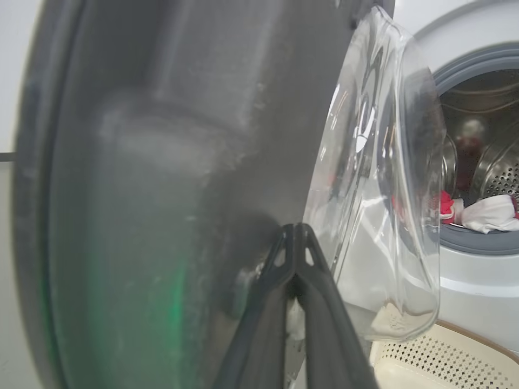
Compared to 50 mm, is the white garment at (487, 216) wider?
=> Yes
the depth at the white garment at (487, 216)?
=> The depth is 51 cm.
